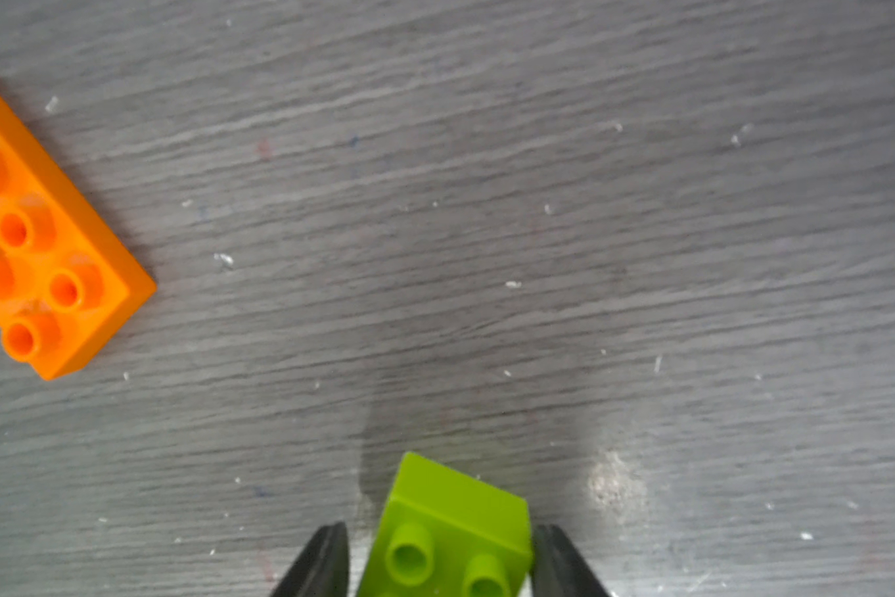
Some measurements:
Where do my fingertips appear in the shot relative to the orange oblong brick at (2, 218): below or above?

Below.

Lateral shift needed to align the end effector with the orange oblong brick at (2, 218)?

Left by 9.7 centimeters.

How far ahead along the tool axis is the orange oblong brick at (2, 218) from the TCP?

Approximately 2.8 centimeters.

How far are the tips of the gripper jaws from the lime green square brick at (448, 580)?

Approximately 1.0 centimeters.

